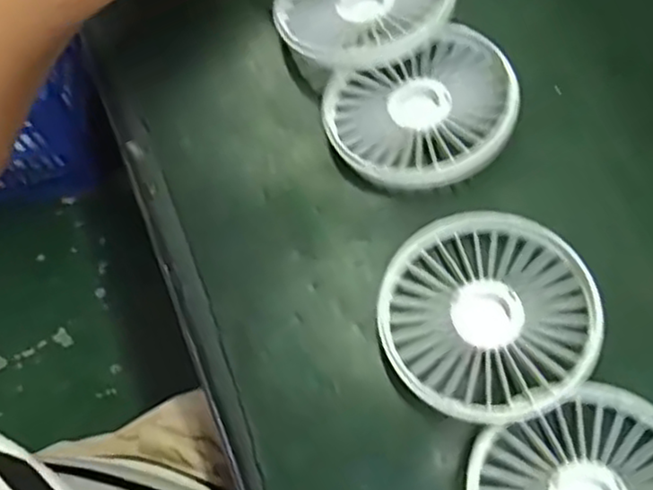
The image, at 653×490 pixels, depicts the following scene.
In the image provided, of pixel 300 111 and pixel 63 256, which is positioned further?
pixel 63 256

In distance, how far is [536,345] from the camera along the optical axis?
288mm

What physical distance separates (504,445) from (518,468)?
1.0cm

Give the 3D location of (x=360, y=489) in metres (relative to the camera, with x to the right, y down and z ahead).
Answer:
(0.013, 0.098, 0.283)

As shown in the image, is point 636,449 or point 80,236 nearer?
point 636,449

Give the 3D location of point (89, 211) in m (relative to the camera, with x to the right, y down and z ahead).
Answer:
(-0.380, -0.054, 1.145)

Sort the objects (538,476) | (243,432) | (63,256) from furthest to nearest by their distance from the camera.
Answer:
1. (63,256)
2. (243,432)
3. (538,476)

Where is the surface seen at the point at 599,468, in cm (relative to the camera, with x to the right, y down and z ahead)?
(10.5, 8.6, 26.9)

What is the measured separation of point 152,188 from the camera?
1.128 ft

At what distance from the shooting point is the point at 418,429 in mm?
287

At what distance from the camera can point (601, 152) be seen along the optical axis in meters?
0.345

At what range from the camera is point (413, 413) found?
293mm

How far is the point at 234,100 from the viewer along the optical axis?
0.354 m

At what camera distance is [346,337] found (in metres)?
0.310

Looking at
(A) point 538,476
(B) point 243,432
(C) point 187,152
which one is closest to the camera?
(A) point 538,476

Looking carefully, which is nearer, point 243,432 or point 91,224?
point 243,432

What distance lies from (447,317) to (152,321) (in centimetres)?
83.9

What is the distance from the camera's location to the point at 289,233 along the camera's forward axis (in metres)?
0.320

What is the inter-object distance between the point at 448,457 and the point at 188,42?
249 millimetres

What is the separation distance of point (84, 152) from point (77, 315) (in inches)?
9.92

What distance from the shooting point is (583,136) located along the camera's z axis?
345mm

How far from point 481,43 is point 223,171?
0.138 meters

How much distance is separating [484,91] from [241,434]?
0.619ft
